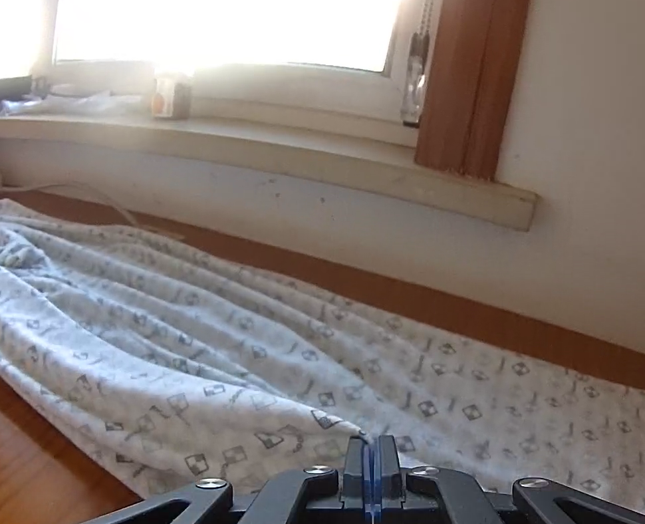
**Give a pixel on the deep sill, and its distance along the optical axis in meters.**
column 261, row 149, 0.445 m

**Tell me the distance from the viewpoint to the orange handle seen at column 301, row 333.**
no orange handle in view

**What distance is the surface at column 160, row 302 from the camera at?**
~0.341 m

